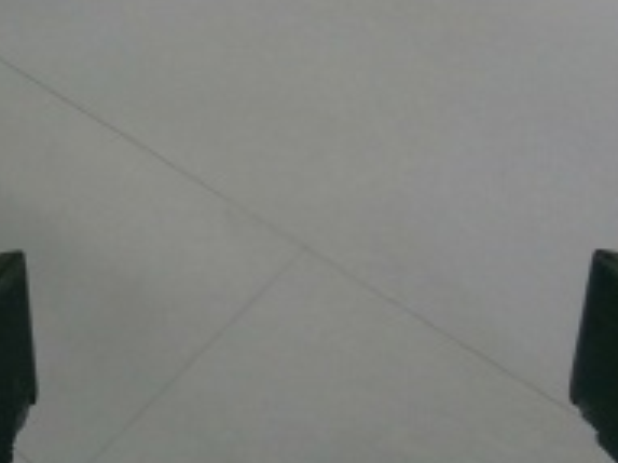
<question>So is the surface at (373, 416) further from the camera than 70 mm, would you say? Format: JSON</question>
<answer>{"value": true}</answer>
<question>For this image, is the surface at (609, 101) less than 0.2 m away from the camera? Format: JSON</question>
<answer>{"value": false}</answer>
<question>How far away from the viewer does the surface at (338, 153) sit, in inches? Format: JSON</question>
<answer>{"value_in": 9.1}</answer>
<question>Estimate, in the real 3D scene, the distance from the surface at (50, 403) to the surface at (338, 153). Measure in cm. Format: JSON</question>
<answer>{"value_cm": 11.8}</answer>
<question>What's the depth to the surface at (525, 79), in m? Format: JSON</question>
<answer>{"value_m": 0.262}</answer>
